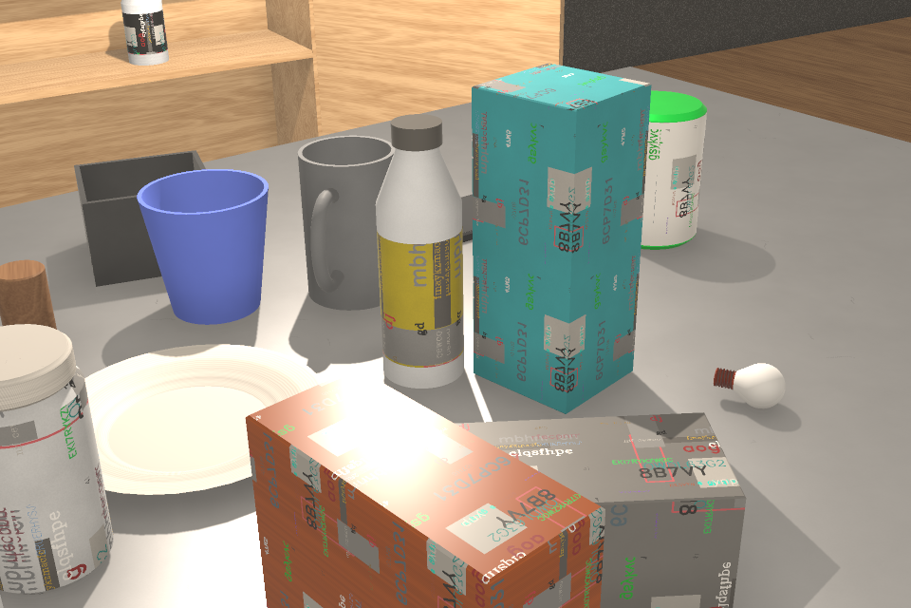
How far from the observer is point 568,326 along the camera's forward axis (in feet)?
2.100

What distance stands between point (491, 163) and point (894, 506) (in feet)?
0.934

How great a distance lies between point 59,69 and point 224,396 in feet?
3.397

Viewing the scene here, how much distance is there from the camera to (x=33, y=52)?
1.598 m

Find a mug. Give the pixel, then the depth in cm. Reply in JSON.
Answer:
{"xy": [343, 218], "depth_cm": 76.5}

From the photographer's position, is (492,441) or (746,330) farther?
(746,330)

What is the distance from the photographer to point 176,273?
29.91 inches

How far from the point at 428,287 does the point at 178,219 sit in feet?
0.601

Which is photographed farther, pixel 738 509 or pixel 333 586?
pixel 738 509

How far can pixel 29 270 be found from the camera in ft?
2.360

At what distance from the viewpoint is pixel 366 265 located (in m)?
0.783

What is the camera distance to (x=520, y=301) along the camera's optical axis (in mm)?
660

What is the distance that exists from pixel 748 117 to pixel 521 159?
2.143 feet

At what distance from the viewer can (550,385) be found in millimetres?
666

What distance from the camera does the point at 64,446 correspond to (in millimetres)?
502

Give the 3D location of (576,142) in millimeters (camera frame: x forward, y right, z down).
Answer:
(592, 64, -85)

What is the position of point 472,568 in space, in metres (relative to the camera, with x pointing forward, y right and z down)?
(0.264, 0.004, 0.062)

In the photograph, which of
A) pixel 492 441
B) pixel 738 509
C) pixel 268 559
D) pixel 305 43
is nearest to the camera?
pixel 268 559

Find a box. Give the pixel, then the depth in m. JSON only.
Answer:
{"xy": [557, 230], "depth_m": 0.621}
